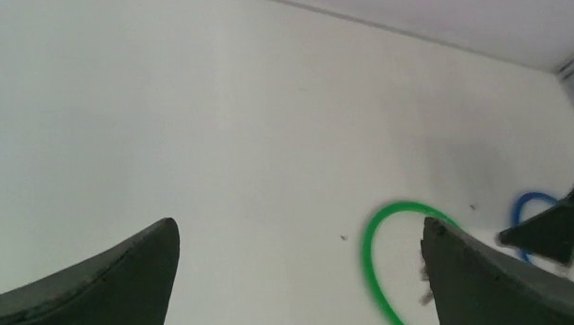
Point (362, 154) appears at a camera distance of 54.6 cm.
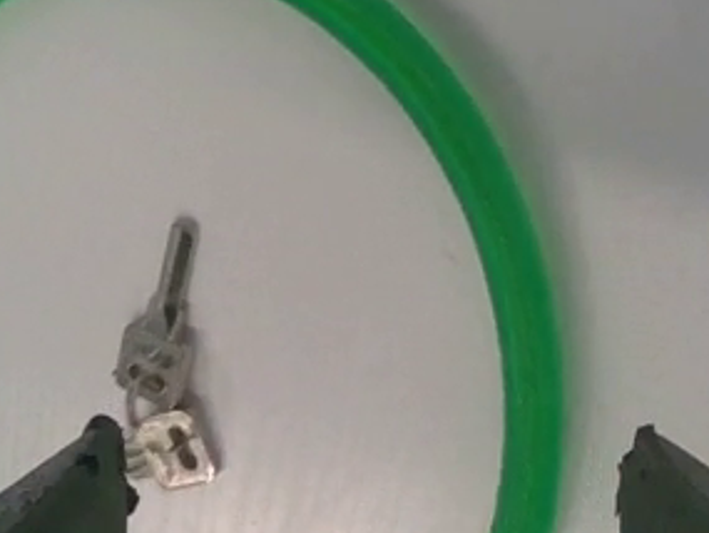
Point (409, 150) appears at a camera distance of 21.8 cm.
